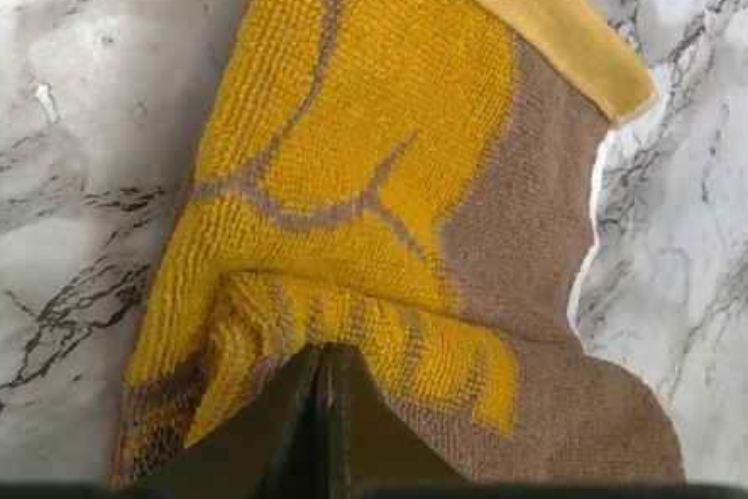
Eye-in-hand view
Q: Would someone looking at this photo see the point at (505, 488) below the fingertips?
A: yes
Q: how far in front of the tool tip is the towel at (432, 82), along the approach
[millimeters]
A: 43
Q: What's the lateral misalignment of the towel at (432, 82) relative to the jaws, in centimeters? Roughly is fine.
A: right 2
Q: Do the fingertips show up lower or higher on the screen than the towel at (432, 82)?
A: lower
